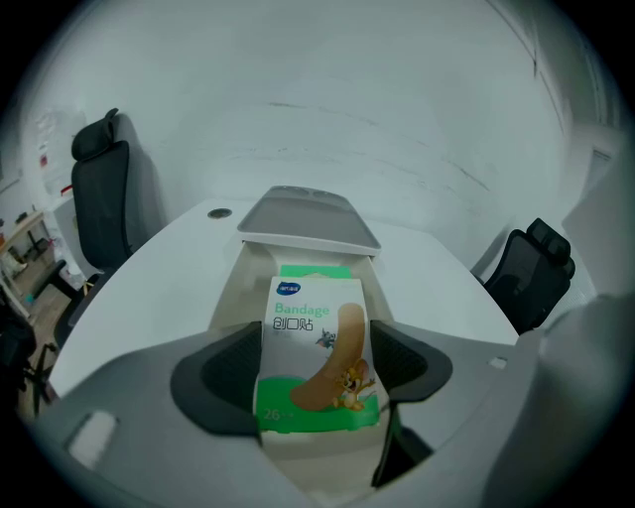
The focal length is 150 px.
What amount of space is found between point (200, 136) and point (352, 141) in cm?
47.8

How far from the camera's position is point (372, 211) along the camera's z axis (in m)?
0.526

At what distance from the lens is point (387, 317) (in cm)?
14.4

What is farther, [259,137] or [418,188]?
[418,188]

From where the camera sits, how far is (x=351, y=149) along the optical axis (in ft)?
1.314

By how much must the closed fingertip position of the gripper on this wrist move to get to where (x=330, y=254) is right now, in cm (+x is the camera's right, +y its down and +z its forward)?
(1.1, -4.9, 10.0)

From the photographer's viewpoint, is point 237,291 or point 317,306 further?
point 237,291

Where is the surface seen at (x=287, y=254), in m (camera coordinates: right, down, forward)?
(-0.043, 0.004, 0.213)

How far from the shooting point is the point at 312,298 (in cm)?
9.8

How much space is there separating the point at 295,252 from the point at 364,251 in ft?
0.314

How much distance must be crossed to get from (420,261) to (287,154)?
19.36 inches

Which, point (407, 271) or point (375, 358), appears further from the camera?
point (407, 271)

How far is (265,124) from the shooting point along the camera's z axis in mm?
343

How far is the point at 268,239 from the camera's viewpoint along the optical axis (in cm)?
17.8

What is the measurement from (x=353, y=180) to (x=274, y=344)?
499mm

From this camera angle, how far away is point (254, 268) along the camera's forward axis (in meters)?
0.195

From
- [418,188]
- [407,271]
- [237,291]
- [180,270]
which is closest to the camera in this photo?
[237,291]

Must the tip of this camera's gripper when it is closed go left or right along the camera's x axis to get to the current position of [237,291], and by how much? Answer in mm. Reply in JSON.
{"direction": "left", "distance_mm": 94}

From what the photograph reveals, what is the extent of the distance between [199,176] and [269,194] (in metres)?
0.351

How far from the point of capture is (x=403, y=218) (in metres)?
0.545

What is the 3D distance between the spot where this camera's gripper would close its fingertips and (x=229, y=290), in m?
0.098

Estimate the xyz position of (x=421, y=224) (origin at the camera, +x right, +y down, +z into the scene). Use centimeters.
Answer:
(44.8, -11.6, 56.7)

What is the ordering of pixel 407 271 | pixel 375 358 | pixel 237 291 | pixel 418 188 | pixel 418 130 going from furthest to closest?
pixel 418 188
pixel 418 130
pixel 407 271
pixel 237 291
pixel 375 358

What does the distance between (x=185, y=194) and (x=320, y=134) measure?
526 millimetres

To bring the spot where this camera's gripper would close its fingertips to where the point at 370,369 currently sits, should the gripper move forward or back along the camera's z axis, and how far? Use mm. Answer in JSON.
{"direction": "back", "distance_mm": 36}

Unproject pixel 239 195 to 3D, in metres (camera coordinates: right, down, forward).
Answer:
(-0.266, -0.190, 0.462)

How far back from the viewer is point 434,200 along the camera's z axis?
50.2cm
